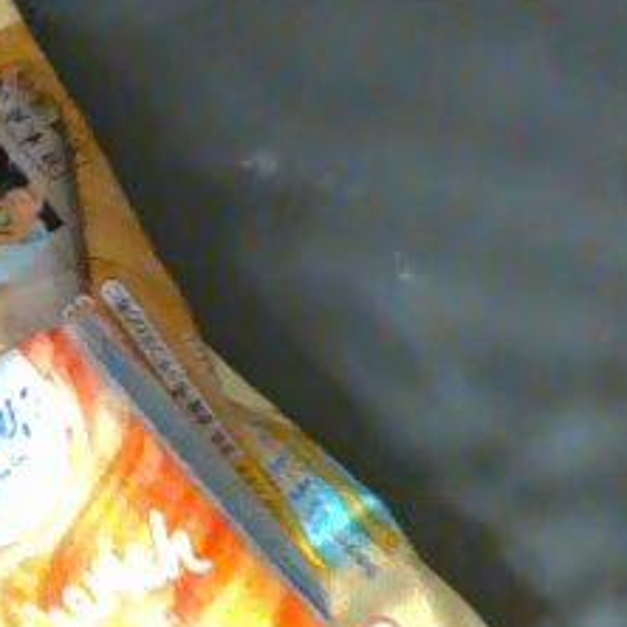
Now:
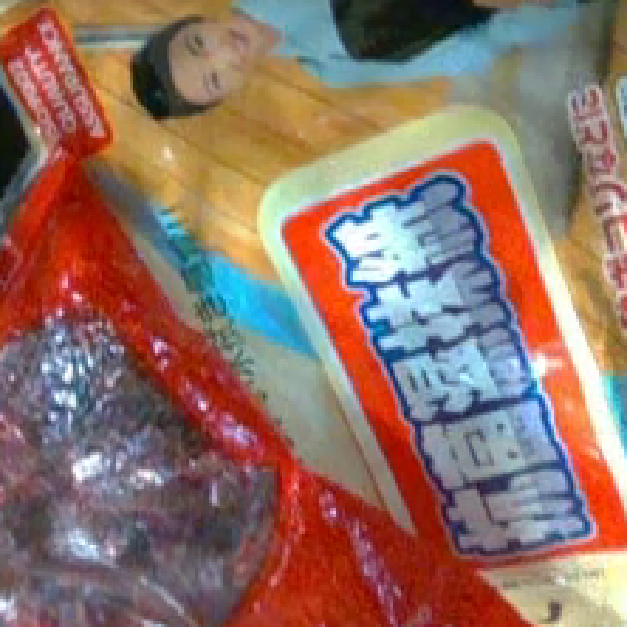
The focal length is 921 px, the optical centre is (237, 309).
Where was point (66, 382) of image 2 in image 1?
out of view
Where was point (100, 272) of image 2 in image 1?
out of view
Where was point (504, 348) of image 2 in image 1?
hidden
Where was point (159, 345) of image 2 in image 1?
out of view
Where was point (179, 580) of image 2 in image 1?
out of view
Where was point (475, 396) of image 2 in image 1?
hidden
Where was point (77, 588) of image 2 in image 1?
out of view
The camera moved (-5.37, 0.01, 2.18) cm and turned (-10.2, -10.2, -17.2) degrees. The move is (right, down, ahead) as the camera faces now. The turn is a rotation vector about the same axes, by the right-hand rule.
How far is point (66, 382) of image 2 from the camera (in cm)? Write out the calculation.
In image 1: out of view, so can't triangulate
Depth by eye ≈ 17.8 cm
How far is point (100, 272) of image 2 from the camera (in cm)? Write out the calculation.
In image 1: out of view, so can't triangulate
Depth by eye ≈ 17.7 cm
